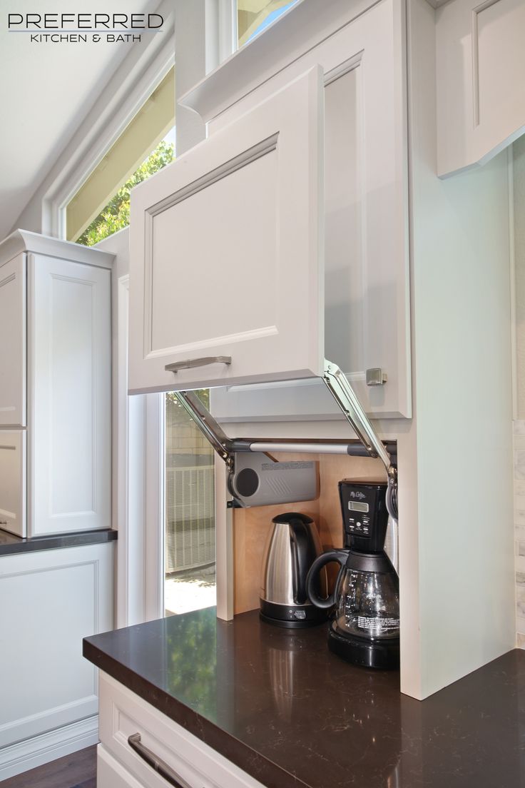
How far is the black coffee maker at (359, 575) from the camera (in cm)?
117.4
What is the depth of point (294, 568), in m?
1.396
